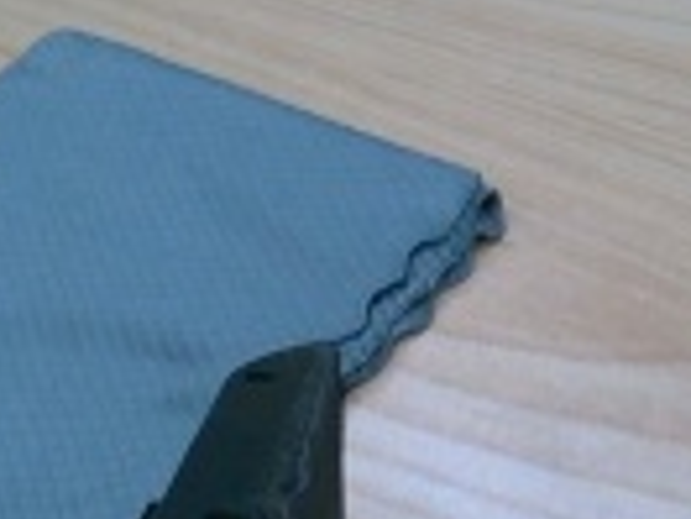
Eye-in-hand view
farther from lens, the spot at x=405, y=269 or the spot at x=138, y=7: the spot at x=138, y=7
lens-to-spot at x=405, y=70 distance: 26.9 centimeters
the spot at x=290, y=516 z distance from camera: 7.6 centimeters
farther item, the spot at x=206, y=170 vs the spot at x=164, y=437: the spot at x=206, y=170
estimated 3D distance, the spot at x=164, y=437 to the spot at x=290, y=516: 12.5 centimeters
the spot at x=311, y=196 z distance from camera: 23.6 centimeters
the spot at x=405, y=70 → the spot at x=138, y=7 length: 8.0 centimeters
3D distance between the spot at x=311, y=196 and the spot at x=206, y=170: 2.6 centimeters
